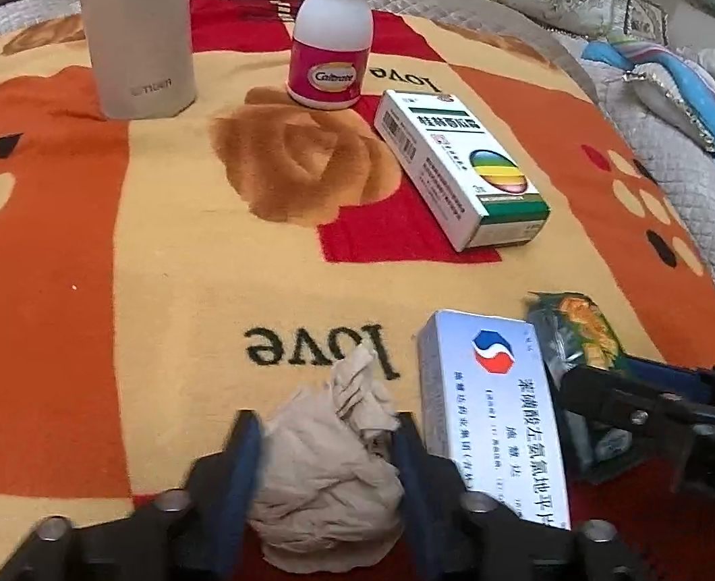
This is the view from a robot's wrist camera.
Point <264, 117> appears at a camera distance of 23.2cm.
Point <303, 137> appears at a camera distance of 22.6cm.
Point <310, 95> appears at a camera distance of 24.2cm.
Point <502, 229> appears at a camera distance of 19.0cm.
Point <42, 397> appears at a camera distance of 11.9cm.
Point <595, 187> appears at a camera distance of 27.2cm.
